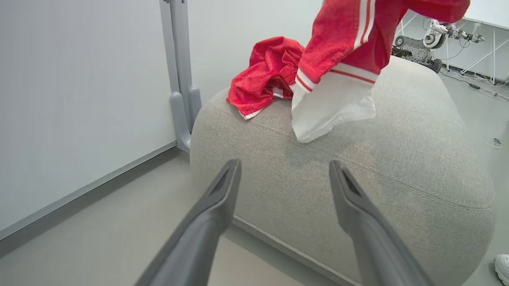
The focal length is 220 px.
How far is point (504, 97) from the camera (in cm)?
250.4
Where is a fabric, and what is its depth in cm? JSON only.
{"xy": [263, 82], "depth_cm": 37.1}
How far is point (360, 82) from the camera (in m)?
0.291
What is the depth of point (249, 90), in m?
0.376
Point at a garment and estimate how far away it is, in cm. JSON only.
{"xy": [349, 37], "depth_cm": 22.8}
